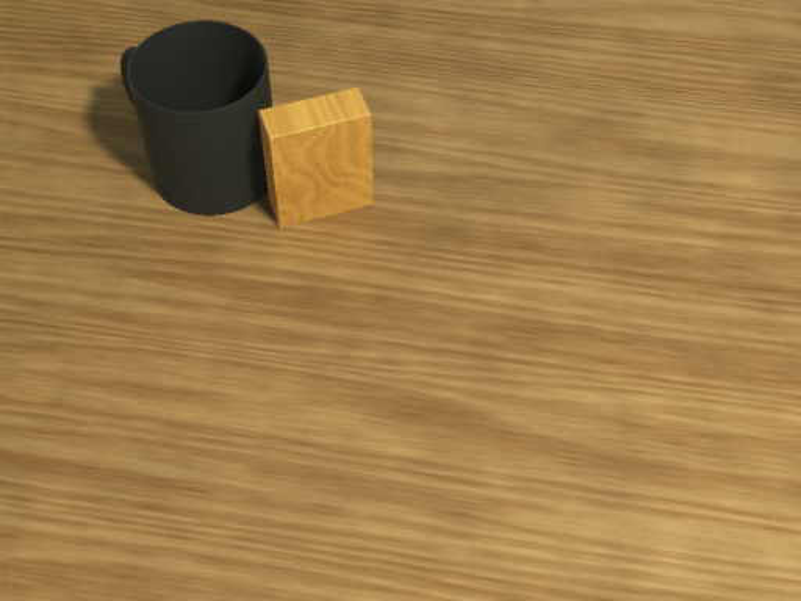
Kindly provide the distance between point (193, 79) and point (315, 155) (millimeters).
128 millimeters

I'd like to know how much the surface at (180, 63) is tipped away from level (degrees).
90 degrees

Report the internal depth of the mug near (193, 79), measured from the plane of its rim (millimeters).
90 millimeters

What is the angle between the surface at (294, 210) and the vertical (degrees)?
0 degrees

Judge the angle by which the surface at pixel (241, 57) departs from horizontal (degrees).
90 degrees

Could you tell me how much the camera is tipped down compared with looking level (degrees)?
52 degrees

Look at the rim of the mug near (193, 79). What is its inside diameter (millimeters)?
88 millimeters

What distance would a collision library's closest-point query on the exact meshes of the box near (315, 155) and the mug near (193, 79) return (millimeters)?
6 millimeters

